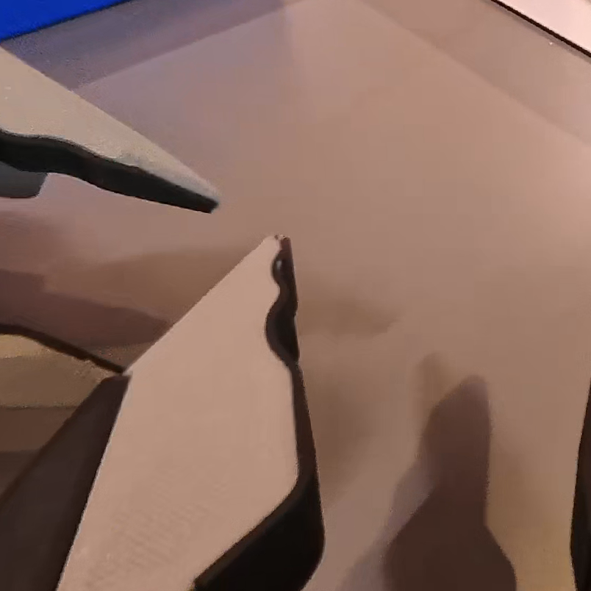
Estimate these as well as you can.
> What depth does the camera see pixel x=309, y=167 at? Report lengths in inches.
I'd say 10.2 in.
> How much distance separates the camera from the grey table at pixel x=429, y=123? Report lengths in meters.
0.271 m.
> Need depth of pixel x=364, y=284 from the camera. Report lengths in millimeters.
Maybe 219 mm.
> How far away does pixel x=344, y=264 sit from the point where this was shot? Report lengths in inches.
Its depth is about 8.9 in.
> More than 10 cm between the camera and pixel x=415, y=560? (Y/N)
Y
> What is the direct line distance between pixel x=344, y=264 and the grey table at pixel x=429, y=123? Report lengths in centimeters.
~9.4 cm
